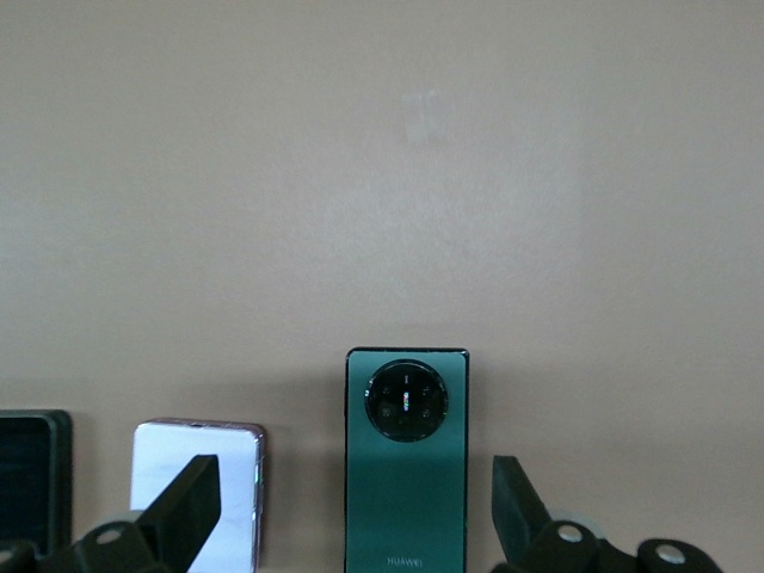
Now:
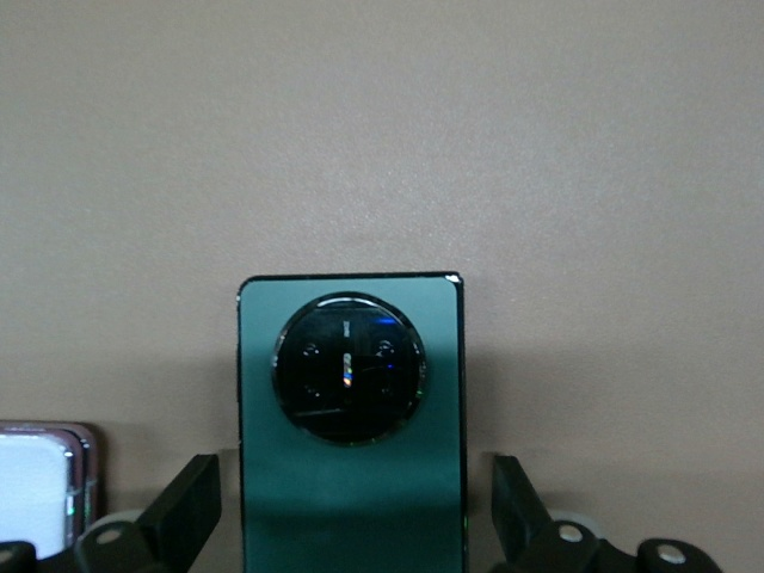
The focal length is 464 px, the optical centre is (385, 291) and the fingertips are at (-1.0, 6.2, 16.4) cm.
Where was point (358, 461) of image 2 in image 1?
[409, 447]
